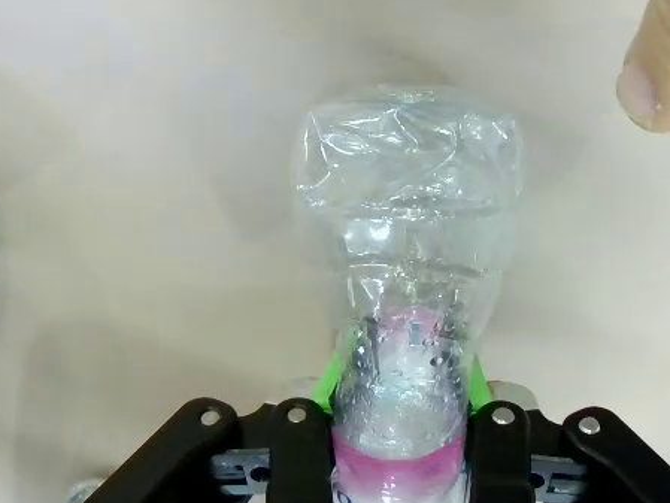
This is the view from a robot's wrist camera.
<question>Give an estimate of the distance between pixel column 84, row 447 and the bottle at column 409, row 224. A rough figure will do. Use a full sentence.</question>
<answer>The straight-line distance between pixel column 84, row 447 and the bottle at column 409, row 224 is 6 in.</answer>
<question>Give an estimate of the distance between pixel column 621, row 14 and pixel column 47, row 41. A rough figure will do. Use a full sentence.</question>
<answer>The straight-line distance between pixel column 621, row 14 and pixel column 47, row 41 is 8 in.</answer>
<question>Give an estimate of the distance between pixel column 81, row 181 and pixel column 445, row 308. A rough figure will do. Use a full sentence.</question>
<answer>The straight-line distance between pixel column 81, row 181 and pixel column 445, row 308 is 5 in.</answer>
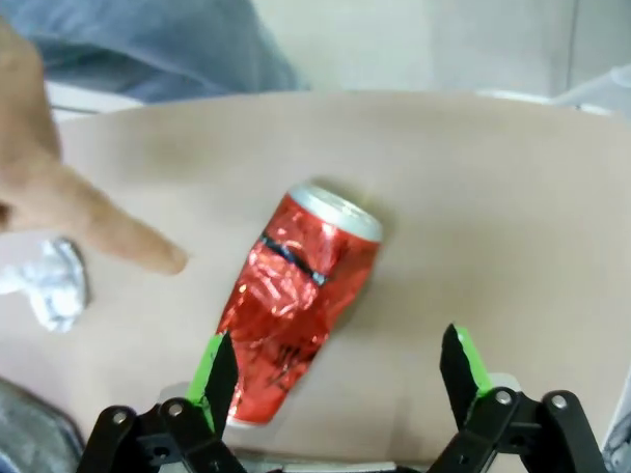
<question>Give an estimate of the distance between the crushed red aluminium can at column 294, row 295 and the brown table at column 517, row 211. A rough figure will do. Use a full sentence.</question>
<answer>The straight-line distance between the crushed red aluminium can at column 294, row 295 and the brown table at column 517, row 211 is 5 in.</answer>
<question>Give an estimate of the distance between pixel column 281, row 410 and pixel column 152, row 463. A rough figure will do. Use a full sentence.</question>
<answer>The straight-line distance between pixel column 281, row 410 and pixel column 152, row 463 is 6 in.</answer>
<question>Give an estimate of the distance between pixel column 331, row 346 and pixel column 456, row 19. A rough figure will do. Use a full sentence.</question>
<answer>The straight-line distance between pixel column 331, row 346 and pixel column 456, row 19 is 44 in.</answer>
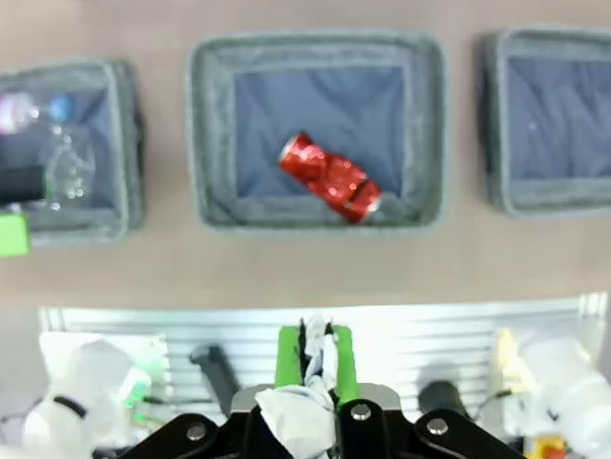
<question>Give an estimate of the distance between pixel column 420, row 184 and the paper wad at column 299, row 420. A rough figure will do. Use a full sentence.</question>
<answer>The straight-line distance between pixel column 420, row 184 and the paper wad at column 299, row 420 is 20 in.</answer>
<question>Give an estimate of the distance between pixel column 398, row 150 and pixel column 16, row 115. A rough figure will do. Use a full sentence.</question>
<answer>The straight-line distance between pixel column 398, row 150 and pixel column 16, row 115 is 19 in.</answer>
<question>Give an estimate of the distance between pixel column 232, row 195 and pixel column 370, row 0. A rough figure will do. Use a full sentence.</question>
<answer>The straight-line distance between pixel column 232, row 195 and pixel column 370, row 0 is 12 in.</answer>
